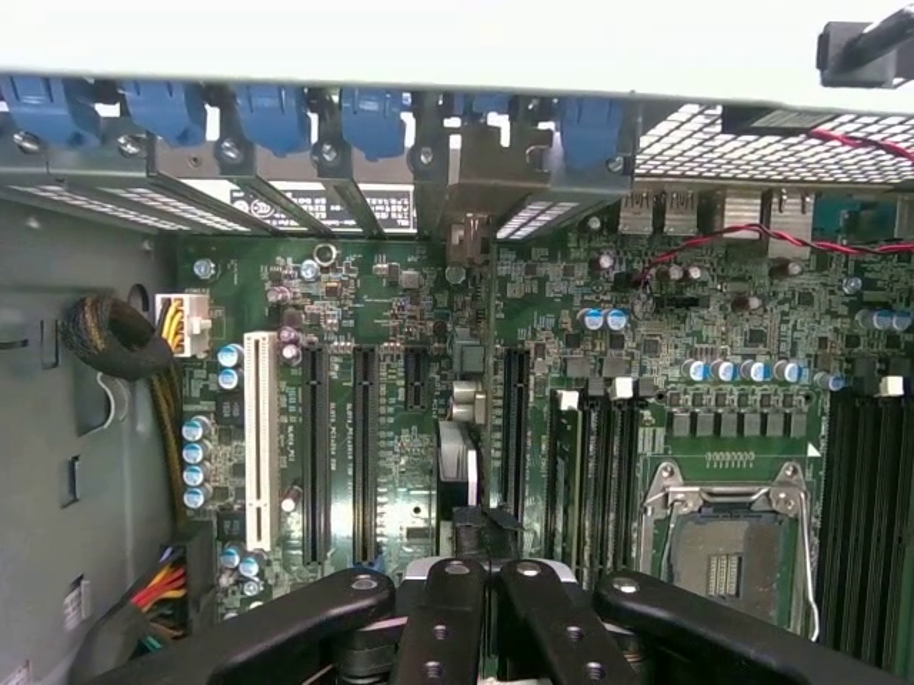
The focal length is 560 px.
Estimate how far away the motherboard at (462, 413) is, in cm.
23.8
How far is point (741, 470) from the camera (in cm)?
24.3
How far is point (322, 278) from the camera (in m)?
0.23
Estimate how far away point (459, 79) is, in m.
0.08
